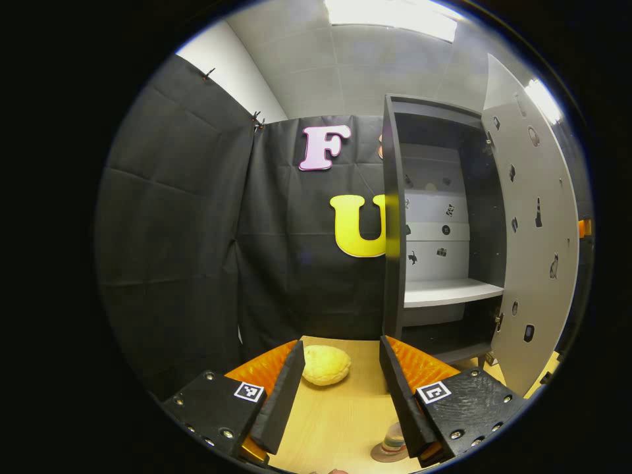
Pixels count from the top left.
Q1. Is pixel [305, 264] less than 83 in from the camera? Write 1 for yes and 0 for no.
A1. 1

Q2. I need to know which of pixel [463, 133] and pixel [444, 276] is farther from the camera.
A2. pixel [444, 276]

Q3. I'm wondering how far pixel [494, 205] is from pixel [305, 264]. [inches] Number only.
A3. 33.1

Q4. Relative to pixel [494, 205], how far back does pixel [422, 267] sit? [inches] Number only.
A4. 9.4

